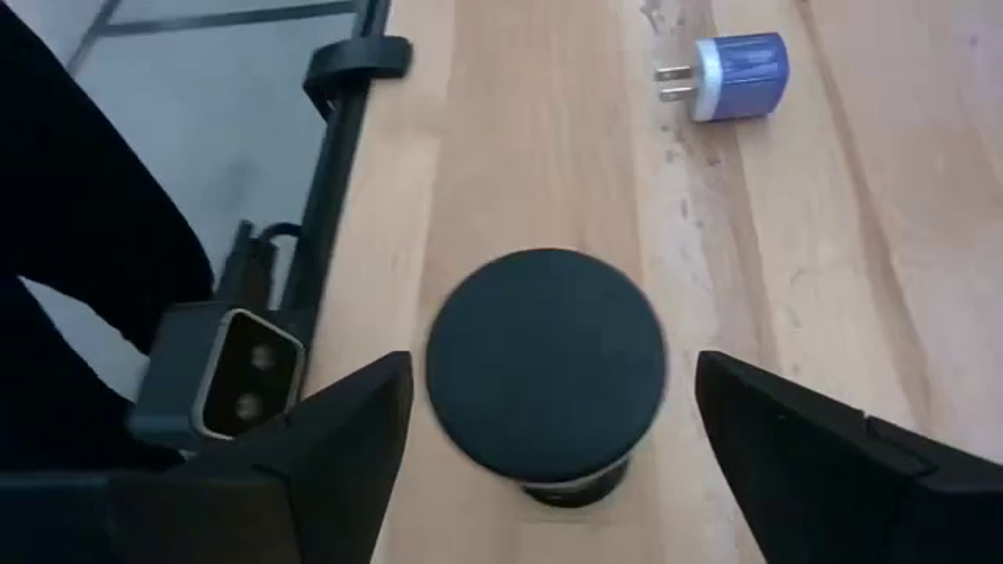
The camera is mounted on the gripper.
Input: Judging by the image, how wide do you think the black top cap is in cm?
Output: approx. 4.3 cm
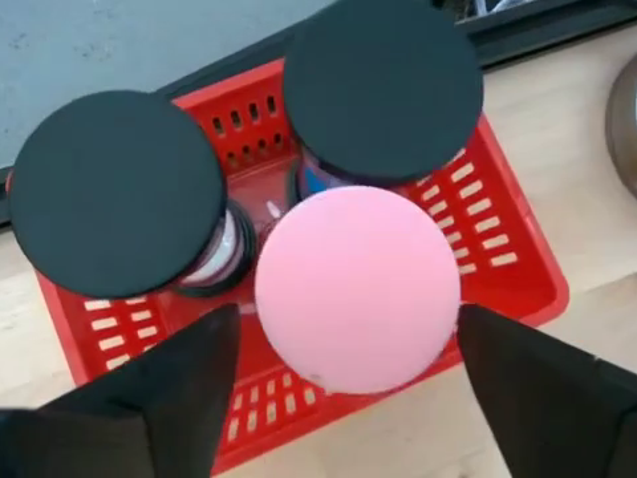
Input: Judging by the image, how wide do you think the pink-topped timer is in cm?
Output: approx. 4.3 cm
